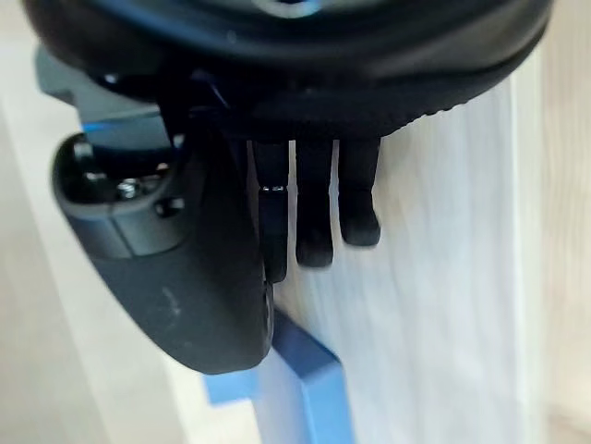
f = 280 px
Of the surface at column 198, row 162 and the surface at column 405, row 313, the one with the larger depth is the surface at column 405, row 313.
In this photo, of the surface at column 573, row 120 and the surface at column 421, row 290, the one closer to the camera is the surface at column 573, row 120.
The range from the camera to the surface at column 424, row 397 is fourteen centimetres.
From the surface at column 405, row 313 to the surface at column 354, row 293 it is four centimetres.
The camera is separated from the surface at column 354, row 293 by seventeen centimetres.
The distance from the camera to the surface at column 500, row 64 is five centimetres.
